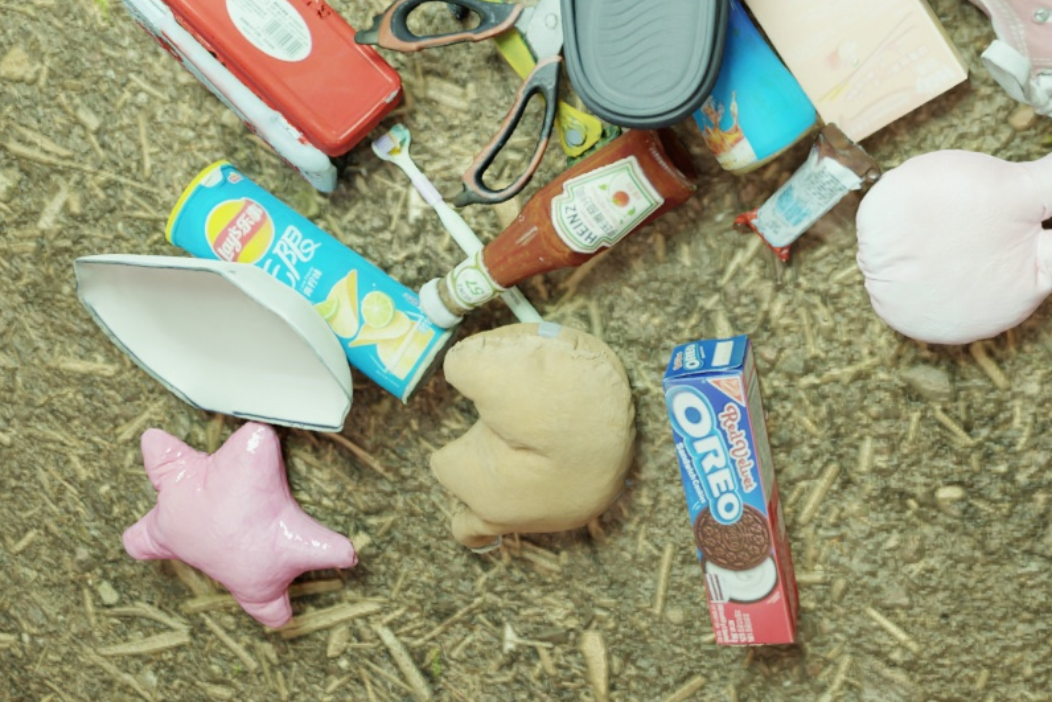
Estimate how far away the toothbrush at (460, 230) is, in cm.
84.6
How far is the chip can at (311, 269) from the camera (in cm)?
86.5
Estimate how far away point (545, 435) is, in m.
0.81
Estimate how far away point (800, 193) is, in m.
0.73
